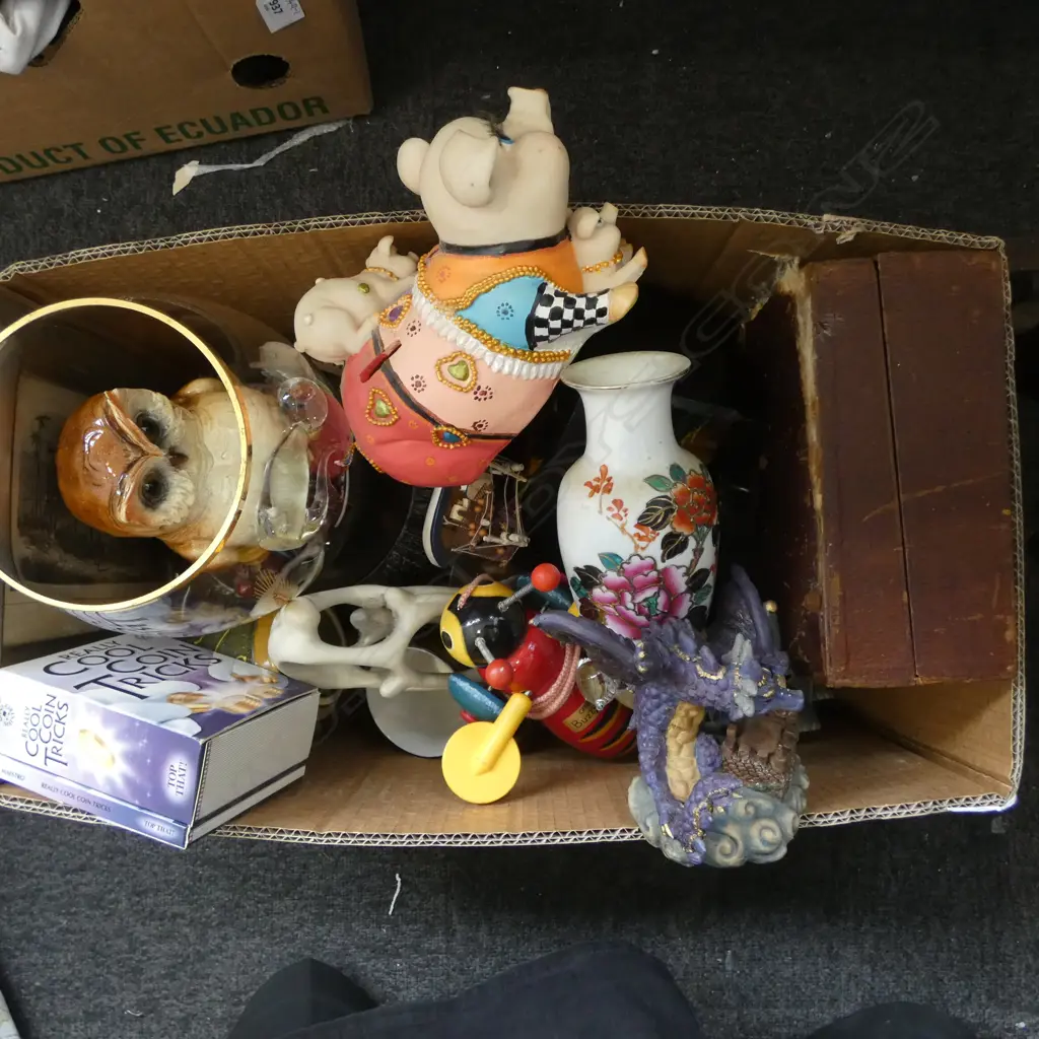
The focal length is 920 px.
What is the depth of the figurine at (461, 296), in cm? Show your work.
Opposite edges: (569, 163), (345, 415)
Actual size ≈ 14.9 cm
Apparent size = sqrt((569 - 345)^2 + (415 - 163)^2) = 337 px
Distance from the camera = focal length * actual size / apparent size = 920 * 14.9 / 337 = 40.7 cm
